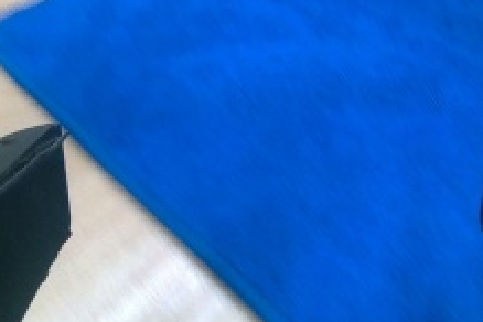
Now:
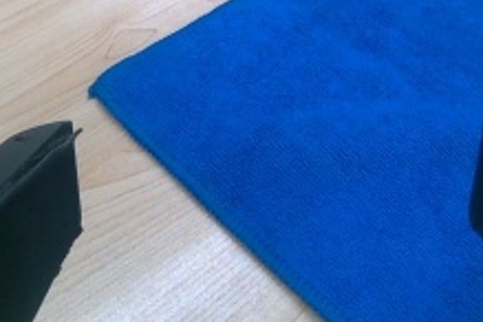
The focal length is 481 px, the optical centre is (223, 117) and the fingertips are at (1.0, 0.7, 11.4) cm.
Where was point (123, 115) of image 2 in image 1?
[11, 65]
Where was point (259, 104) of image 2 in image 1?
[151, 50]
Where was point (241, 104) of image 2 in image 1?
[133, 51]
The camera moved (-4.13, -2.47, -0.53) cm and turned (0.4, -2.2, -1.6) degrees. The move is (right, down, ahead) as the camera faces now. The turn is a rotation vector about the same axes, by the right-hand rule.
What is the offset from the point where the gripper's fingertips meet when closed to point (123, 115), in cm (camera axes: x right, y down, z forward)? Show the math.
Same point in image 1: (11, 65)
Lens distortion: small
With the camera's turn undone = (11, 65) rotated by (-0.4, 2.2, 1.6) degrees = (34, 64)
Shift in x = 34 − 123 = -89 px
Pixels from centre = 34 − 223 = -189 px
Depth = (focal length × move right − pixels from centre × move ahead) ÷ shift = (481 × (-4.13) − (-189) × (-0.53)) ÷ (-89) = (-1986.53 − 100.17) ÷ (-89) = -2086.7 ÷ (-89) = 23.4 cm
Right of the camera = (x − centre x) × depth ÷ focal length = (123 − 223) × 23.4 ÷ 481 = -4.9 cm
Down from the camera = (y − centre y) × depth ÷ focal length = (115 − 117) × 23.4 ÷ 481 = -0.1 cm
Offset = (right, down, depth) − fingertips = (-4.9, -0.1, 23.4) − (1.0, 0.7, 11.4) = (-5.9, -0.8, 12.0) cm
Between the fingers? no
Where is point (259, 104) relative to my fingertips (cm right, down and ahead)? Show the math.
Same point in image 1: (151, 50)
Lens distortion: small
With the camera's turn undone = (151, 50) rotated by (-0.4, 2.2, 1.6) degrees = (172, 52)
Shift in x = 172 − 259 = -87 px
Pixels from centre = 172 − 223 = -51 px
Depth = (focal length × move right − pixels from centre × move ahead) ÷ shift = (481 × (-4.13) − (-51) × (-0.53)) ÷ (-87) = (-1986.53 − 27.03) ÷ (-87) = -2013.56 ÷ (-87) = 23.1 cm
Right of the camera = (x − centre x) × depth ÷ focal length = (259 − 223) × 23.1 ÷ 481 = 1.7 cm
Down from the camera = (y − centre y) × depth ÷ focal length = (104 − 117) × 23.1 ÷ 481 = -0.6 cm
Offset = (right, down, depth) − fingertips = (1.7, -0.6, 23.1) − (1.0, 0.7, 11.4) = (0.7, -1.3, 11.7) cm
Between the fingers? no
